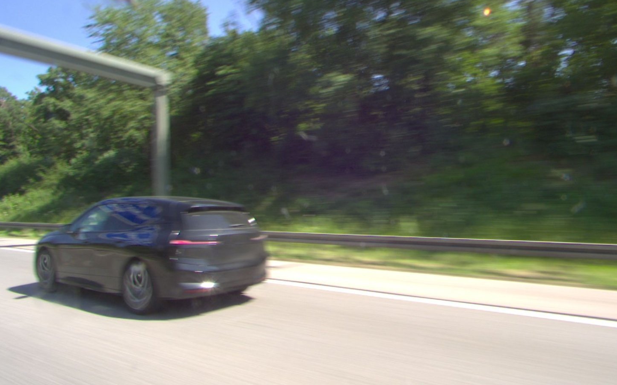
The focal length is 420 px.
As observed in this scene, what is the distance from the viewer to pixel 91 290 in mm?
7411

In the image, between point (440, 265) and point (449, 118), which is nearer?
point (440, 265)

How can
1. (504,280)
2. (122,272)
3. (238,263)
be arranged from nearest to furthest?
(238,263) → (122,272) → (504,280)

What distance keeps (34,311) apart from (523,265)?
9180mm

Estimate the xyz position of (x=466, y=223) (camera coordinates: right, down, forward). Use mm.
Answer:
(5230, 975, 13448)

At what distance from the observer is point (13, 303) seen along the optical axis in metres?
7.19

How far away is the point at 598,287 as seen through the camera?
7.54 meters

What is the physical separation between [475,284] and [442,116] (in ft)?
51.7

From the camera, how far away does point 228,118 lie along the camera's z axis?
2833 cm

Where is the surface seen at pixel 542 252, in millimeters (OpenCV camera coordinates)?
(4985, 1224, 8494)

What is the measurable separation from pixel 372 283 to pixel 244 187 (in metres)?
15.6

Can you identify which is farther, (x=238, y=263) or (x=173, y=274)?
(x=173, y=274)

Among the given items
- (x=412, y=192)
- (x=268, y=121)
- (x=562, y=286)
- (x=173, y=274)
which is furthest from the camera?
(x=268, y=121)

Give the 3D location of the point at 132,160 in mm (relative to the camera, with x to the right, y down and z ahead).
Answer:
(-12995, -2276, 32789)

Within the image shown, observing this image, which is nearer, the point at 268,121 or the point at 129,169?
the point at 268,121

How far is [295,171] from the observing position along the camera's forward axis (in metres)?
23.2

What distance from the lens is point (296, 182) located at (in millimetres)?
22316

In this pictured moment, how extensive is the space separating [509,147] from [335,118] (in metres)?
9.11

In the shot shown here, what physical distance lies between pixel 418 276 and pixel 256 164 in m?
17.7

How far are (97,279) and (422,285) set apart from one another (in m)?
5.72

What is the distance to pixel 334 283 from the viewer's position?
338 inches

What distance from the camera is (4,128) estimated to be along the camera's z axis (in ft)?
202

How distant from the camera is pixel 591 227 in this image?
36.3 feet
